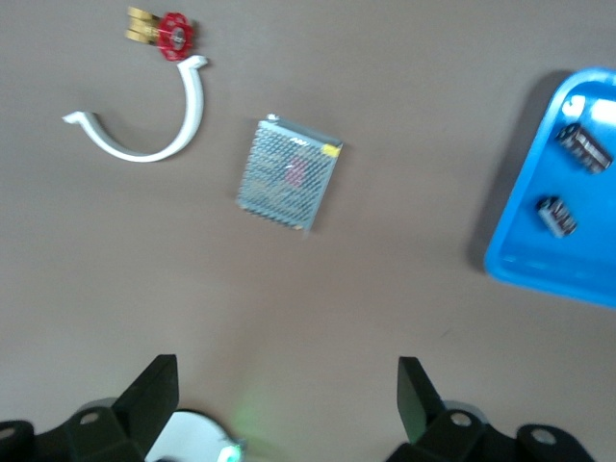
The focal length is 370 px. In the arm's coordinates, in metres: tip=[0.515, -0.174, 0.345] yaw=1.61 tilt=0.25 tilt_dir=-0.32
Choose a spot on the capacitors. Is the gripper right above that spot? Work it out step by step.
Capacitors: at (585, 146)
Where the gripper would land: (326, 195)
Error right in the picture ≈ 0.299 m
Error up in the picture ≈ 0.065 m
Picture right, in the arm's axes = (cos(yaw), sin(yaw)) = (cos(1.61), sin(1.61)) = (-0.039, 0.999)
Picture up, in the arm's axes = (-sin(yaw), cos(yaw)) = (-0.999, -0.039)
Move = error right * picture right + error up * picture up = 0.299 * (-0.039, 0.999) + 0.065 * (-0.999, -0.039) = (-0.077, 0.296) m
Goal = tip + move = (0.515, -0.174) + (-0.077, 0.296) = (0.438, 0.122) m
Distance to move = sqrt((-0.077)^2 + 0.296^2) = 0.306 m
Lined up (within 0.02 m)? 0.306 >= 0.02, so no
